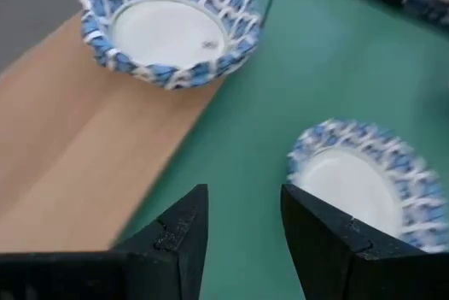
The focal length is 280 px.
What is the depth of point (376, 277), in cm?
5.2
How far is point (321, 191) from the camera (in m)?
0.327
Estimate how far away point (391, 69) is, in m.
0.450
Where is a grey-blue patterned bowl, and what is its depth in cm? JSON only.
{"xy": [226, 8], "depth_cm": 32.5}
